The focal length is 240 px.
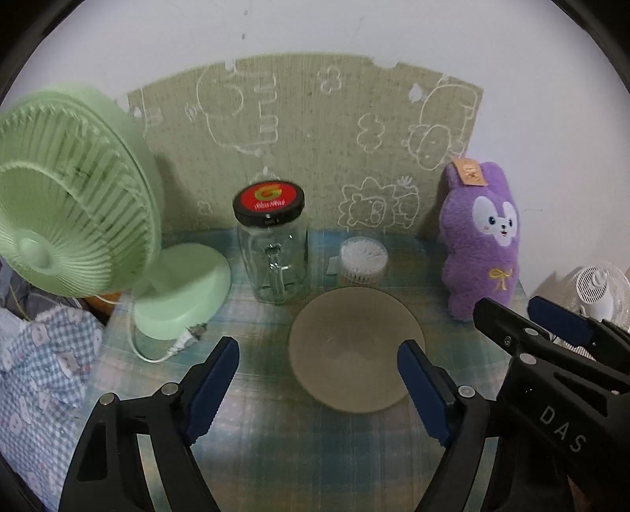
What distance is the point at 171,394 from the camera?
6.7cm

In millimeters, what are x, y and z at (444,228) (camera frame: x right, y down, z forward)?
(169, -62, 288)

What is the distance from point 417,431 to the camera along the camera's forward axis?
0.670ft

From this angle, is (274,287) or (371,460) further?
(274,287)

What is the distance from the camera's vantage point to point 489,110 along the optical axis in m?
0.208

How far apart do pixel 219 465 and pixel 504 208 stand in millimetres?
458

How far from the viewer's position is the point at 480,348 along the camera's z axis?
0.263 m

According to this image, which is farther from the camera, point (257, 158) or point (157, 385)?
point (257, 158)

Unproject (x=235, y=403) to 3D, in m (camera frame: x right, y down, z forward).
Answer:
(-0.089, 0.140, 0.225)

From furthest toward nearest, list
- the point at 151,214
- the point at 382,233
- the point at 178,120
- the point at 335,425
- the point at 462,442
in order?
the point at 382,233 > the point at 178,120 > the point at 335,425 > the point at 151,214 > the point at 462,442

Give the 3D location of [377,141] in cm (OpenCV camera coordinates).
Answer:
(7.7, -17.3, 27.5)

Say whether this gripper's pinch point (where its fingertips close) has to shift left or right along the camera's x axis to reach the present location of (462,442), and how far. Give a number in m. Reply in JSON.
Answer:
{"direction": "right", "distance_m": 0.043}

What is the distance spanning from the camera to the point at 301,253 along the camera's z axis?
0.818 ft

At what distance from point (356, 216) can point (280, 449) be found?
13.09 inches

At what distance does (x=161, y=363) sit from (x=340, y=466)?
242 millimetres

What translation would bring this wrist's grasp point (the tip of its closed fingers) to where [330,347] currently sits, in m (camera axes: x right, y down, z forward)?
(0.013, 0.038, 0.104)

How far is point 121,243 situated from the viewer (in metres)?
0.128

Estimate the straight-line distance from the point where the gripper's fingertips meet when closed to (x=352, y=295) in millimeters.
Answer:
117

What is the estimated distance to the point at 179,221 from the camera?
0.377 metres

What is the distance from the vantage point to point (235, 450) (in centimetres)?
19.0

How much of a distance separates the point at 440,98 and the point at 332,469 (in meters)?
0.438

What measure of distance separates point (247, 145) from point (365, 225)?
21.8 centimetres

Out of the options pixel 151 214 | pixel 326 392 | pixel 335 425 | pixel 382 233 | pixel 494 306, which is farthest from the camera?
pixel 382 233

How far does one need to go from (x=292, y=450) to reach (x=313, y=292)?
20.2 centimetres

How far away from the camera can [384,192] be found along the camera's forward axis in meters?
0.333

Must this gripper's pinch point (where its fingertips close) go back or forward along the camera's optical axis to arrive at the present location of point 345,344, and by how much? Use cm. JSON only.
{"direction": "forward", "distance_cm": 10.8}

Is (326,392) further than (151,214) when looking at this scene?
Yes
